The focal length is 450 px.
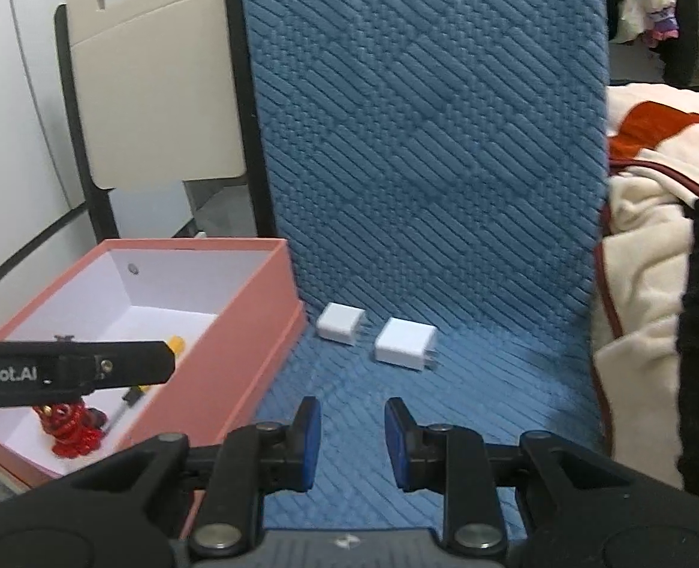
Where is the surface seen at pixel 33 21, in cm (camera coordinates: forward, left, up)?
(53.4, 56.1, 47.8)

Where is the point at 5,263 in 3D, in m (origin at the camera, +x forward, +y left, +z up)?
(0.575, 0.573, 0.042)

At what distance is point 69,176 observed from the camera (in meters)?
0.695

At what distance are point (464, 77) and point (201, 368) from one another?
13.88 inches

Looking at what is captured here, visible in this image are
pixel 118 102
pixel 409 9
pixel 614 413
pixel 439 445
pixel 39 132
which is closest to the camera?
pixel 439 445

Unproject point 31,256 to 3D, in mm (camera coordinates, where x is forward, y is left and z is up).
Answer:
(627, 555, 54)

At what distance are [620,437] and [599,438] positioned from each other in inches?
1.94

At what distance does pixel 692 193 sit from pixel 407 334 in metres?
0.335

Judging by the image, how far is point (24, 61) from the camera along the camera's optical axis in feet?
1.782

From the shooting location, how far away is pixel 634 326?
0.316 meters

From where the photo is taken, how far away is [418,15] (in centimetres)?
36.0

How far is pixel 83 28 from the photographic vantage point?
0.483 m

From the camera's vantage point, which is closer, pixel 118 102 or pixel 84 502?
pixel 84 502

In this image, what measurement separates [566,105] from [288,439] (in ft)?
1.300

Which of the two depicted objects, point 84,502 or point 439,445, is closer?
point 84,502

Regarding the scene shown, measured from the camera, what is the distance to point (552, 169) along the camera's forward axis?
0.391 meters

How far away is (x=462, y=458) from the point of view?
0.080 metres

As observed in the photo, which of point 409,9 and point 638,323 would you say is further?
point 409,9

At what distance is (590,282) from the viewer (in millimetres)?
428

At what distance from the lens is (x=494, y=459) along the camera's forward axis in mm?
85

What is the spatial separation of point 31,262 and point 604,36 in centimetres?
86.9

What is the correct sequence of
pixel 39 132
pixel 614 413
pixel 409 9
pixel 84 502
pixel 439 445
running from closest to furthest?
pixel 84 502
pixel 439 445
pixel 614 413
pixel 409 9
pixel 39 132

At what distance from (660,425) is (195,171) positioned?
0.565m
